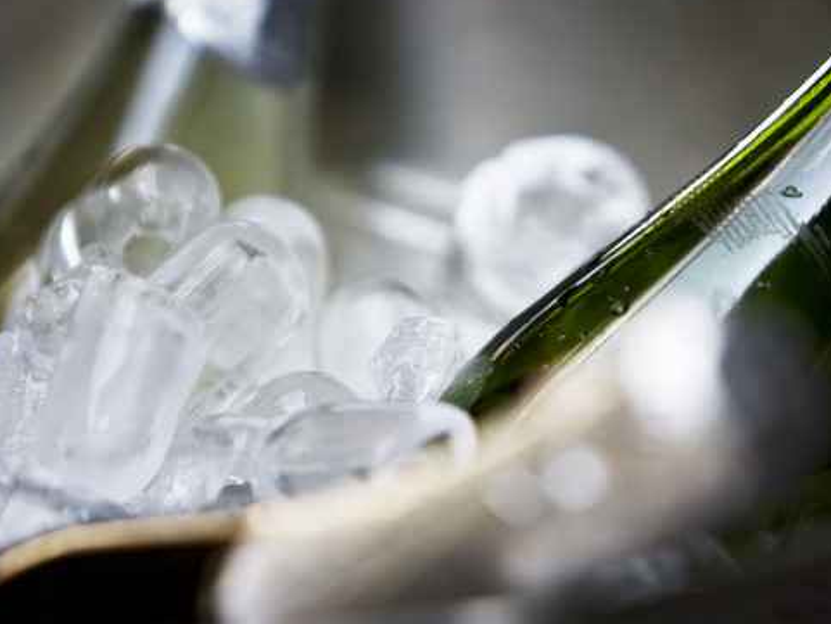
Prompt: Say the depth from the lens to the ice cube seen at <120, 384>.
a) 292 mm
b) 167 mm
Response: a

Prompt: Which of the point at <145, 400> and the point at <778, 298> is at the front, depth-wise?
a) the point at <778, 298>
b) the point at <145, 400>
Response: b

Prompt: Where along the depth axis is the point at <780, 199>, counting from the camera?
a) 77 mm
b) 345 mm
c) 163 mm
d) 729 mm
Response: b

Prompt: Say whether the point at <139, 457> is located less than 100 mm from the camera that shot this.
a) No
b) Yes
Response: a

